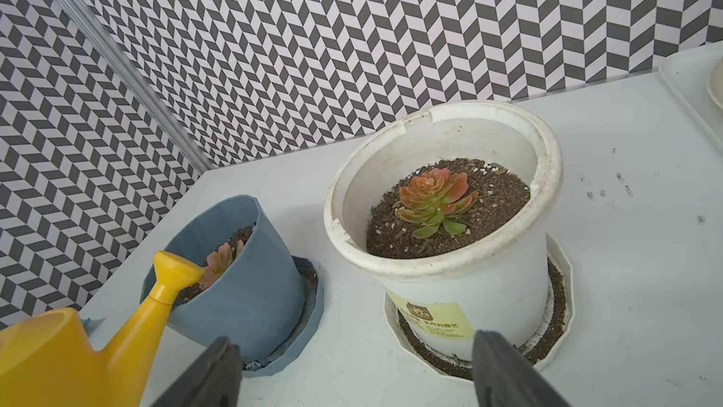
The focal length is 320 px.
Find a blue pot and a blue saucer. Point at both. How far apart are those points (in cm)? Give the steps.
Blue pot: pixel (242, 297), depth ~ 28.9 cm
Blue saucer: pixel (314, 323), depth ~ 34.6 cm
Offset in the image plane ~ 7.9 cm
Depth offset = 34.6 - 28.9 = 5.7 cm
Total distance = sqrt(offset in the image plane**2 + depth offset**2) = sqrt(7.9**2 + 5.7**2) = 9.7 cm
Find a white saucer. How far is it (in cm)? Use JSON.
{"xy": [391, 324], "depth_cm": 29.8}
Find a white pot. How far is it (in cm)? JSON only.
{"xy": [476, 284], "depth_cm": 18.6}
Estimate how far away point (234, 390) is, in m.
0.09
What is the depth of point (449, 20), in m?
0.46
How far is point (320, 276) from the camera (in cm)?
40.3
